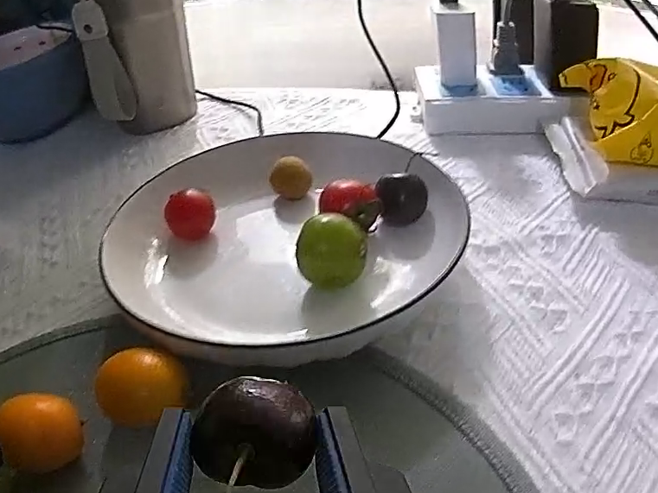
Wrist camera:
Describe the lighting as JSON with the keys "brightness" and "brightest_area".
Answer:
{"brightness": "bright", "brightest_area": "background"}
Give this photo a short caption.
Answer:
Gripper holding a dark fruit by a plate
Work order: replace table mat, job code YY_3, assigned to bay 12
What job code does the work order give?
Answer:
The job code is YY_3.
As seen in the photo, which lies farther from the camera: the steel tumbler at (137, 36) or the green round fruit at (331, 249)?
Answer:
The steel tumbler.
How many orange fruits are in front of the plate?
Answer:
Two orange fruits
As seen in the photo, which lies farther from the camera: the dark cherry at (254, 432) or the small tan fruit at (290, 174)?
Answer:
The small tan fruit.
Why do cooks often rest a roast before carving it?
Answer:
Resting helps the meat keep more of its juices when it is cut.
From where this photo was taken, how far away is the red tomato at (188, 211)? Roughly is fine.
Answer:
About 11 inches.
